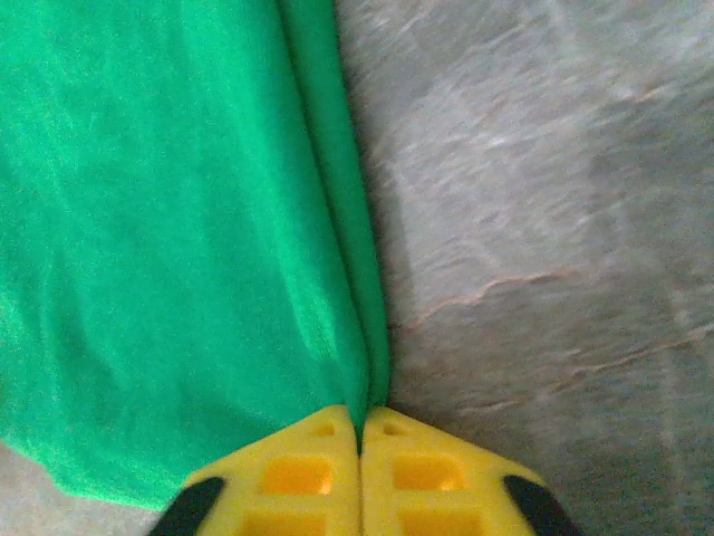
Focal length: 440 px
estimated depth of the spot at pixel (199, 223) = 4.4 inches
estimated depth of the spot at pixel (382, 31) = 3.1 inches
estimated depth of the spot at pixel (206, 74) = 3.8 inches
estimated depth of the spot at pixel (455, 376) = 3.2 inches
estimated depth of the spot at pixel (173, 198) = 4.5 inches
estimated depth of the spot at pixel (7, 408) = 8.3 inches
